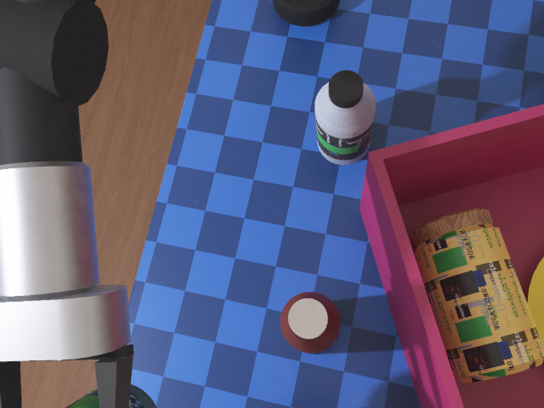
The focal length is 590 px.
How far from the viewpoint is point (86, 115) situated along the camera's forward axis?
167.0 centimetres

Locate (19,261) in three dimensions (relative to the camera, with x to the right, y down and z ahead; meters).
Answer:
(-0.132, 0.030, 0.308)

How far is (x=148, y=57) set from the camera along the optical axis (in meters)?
1.698

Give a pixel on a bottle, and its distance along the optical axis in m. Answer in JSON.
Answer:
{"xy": [344, 118], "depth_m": 0.525}

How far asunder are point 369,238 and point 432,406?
0.581 ft

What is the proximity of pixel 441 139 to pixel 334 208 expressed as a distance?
188 millimetres

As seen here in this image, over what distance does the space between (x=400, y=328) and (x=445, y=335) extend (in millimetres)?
42

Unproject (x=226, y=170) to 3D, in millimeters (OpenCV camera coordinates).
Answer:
(-49, -36, 634)

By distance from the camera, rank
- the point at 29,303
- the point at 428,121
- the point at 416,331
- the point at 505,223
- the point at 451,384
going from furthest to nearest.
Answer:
the point at 428,121 → the point at 505,223 → the point at 416,331 → the point at 451,384 → the point at 29,303

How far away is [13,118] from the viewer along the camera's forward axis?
0.313 meters

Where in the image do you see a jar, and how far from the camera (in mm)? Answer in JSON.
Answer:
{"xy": [476, 297], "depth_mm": 495}

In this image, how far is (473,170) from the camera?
543 millimetres

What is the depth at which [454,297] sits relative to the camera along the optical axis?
504 millimetres

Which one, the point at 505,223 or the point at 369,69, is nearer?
the point at 505,223

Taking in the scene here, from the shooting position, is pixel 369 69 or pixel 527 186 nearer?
pixel 527 186

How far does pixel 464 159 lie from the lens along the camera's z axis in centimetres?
49.9

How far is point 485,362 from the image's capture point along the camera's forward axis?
48.4 cm

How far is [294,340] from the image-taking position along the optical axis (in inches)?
18.59

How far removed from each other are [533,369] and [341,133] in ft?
0.930
